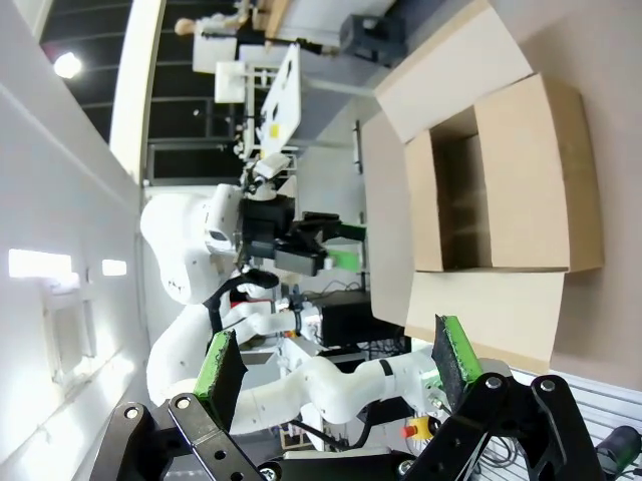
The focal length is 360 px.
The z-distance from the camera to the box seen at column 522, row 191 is 42 cm.
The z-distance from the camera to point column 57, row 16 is 325 cm.
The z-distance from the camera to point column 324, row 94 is 358 cm.
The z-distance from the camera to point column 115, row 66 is 374 cm.
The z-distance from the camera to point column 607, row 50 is 33 cm.
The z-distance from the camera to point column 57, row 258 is 196 cm.
